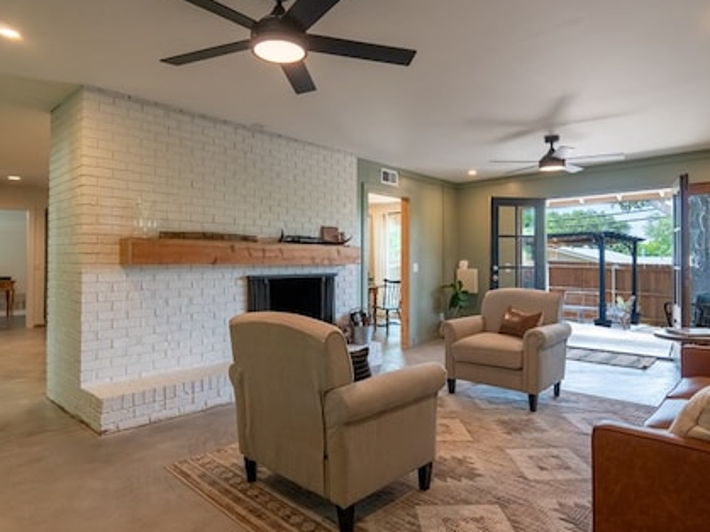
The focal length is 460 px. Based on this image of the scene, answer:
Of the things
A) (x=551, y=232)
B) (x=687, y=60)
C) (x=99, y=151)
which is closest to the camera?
(x=687, y=60)

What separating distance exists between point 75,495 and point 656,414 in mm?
3003

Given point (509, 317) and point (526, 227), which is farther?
point (526, 227)

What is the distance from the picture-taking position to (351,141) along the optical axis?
5.13 meters

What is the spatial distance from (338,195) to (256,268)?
146 centimetres

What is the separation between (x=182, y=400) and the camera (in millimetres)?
3770

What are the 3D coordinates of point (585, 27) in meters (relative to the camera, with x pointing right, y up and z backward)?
(1.33, 1.36, -2.48)

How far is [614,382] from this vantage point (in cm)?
442

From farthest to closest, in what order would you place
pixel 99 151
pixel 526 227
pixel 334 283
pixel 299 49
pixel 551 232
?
pixel 551 232, pixel 526 227, pixel 334 283, pixel 99 151, pixel 299 49

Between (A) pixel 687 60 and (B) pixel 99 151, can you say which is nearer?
(A) pixel 687 60

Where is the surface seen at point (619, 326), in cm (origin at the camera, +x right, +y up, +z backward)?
(520, -117, -855)

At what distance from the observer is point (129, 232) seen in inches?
153

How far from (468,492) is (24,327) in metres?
8.86

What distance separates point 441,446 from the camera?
117 inches

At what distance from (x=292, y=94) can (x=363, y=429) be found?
2.69 meters

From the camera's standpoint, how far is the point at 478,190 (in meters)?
7.42

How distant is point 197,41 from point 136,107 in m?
1.39

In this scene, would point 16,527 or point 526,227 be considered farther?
point 526,227

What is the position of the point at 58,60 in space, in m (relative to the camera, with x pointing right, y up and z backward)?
(-1.94, 1.36, -3.15)

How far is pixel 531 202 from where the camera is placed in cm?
649

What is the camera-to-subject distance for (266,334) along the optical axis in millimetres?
2251

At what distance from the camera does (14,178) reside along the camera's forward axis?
7615 millimetres

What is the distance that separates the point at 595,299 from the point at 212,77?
346 inches
